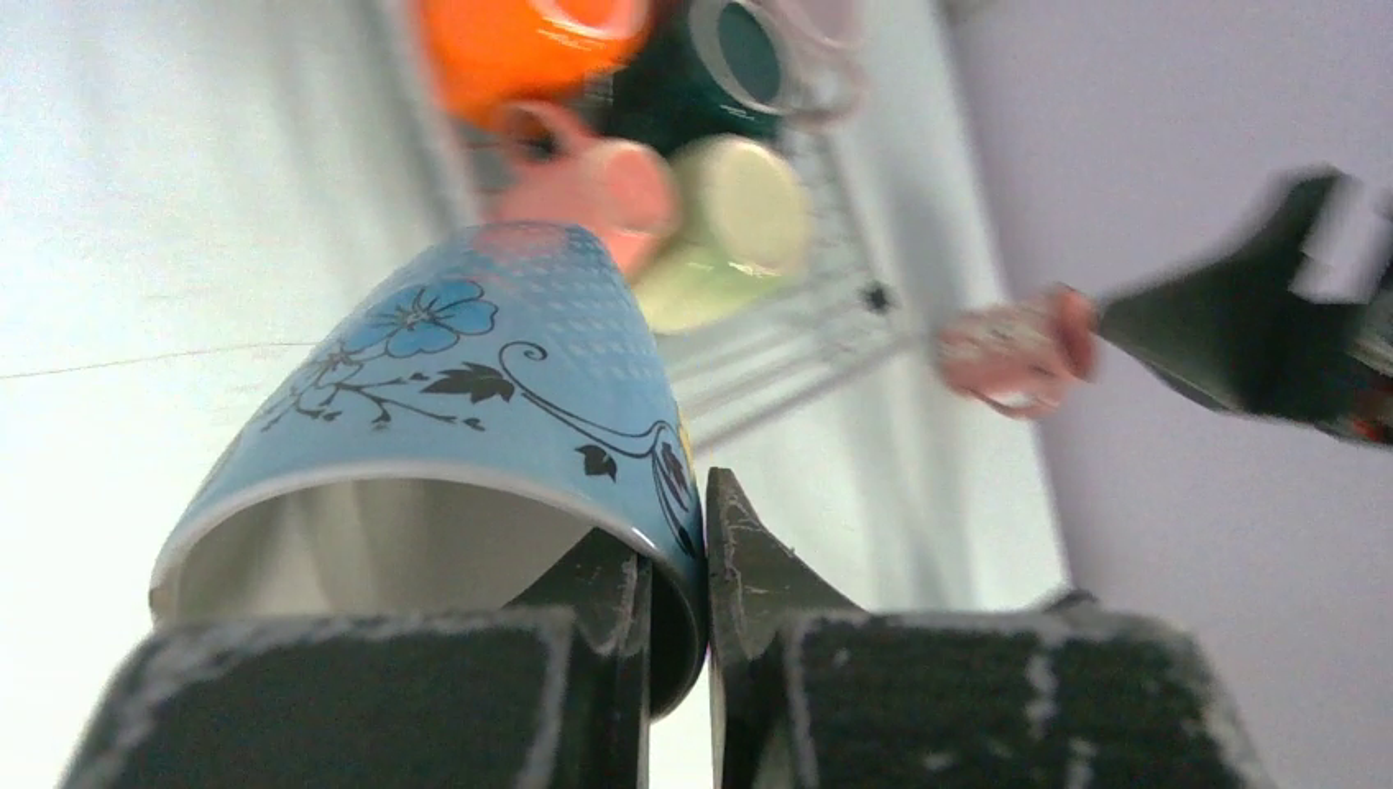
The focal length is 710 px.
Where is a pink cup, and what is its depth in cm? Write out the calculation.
Position in the image: (1017, 349)
Endpoints: (1007, 306), (1039, 417)
Apparent size = sqrt((1039 - 1007)^2 + (417 - 306)^2) = 116 px
True size: about 10.3 cm
Depth = focal length * true size / apparent size = 710 * 10.3 / 116 = 63.0 cm
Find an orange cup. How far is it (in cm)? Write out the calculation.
Position in the image: (514, 50)
Endpoints: (436, 65), (620, 65)
Apparent size = 620 - 436 = 184 px
True size: about 8.6 cm
Depth = focal length * true size / apparent size = 710 * 8.6 / 184 = 33.2 cm
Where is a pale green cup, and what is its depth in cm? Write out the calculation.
Position in the image: (733, 255)
Endpoints: (702, 325), (761, 143)
Apparent size = sqrt((761 - 702)^2 + (325 - 143)^2) = 191 px
True size: about 9.7 cm
Depth = focal length * true size / apparent size = 710 * 9.7 / 191 = 36.1 cm
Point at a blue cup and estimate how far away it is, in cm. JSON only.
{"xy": [467, 436], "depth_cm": 9.2}
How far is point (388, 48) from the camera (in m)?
0.379
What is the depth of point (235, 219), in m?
0.318
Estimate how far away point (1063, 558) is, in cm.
79.0
